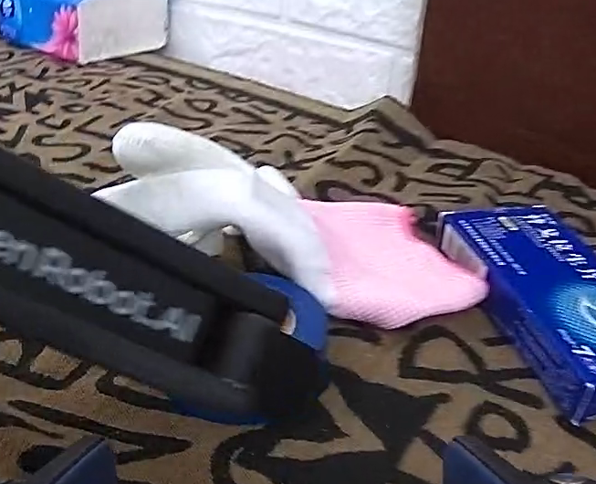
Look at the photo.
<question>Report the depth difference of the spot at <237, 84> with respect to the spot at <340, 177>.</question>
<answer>0.152 metres</answer>
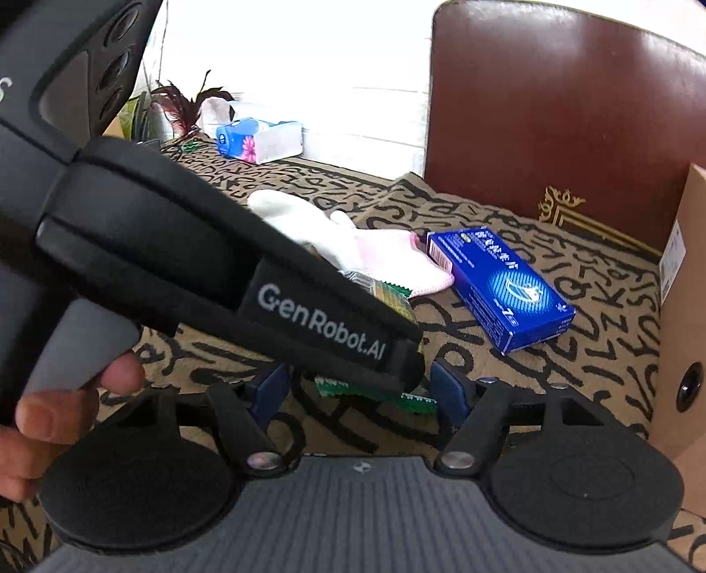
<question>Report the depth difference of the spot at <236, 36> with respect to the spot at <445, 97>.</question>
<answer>0.163 metres</answer>
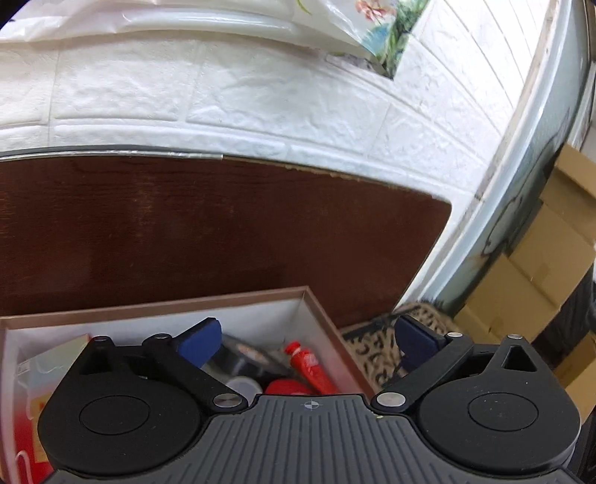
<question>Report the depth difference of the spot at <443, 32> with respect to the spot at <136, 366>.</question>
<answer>0.142 metres</answer>
